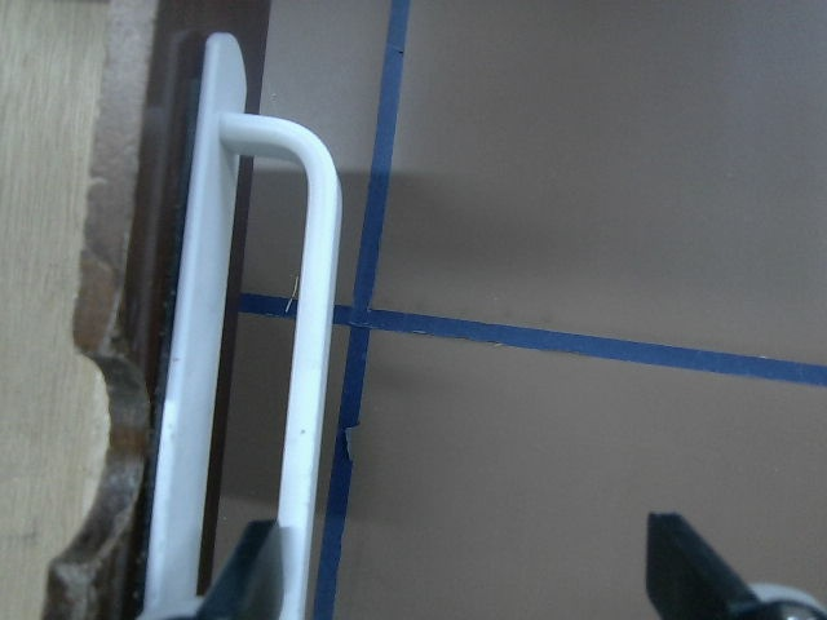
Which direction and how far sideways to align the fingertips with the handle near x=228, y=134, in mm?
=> 58 mm left
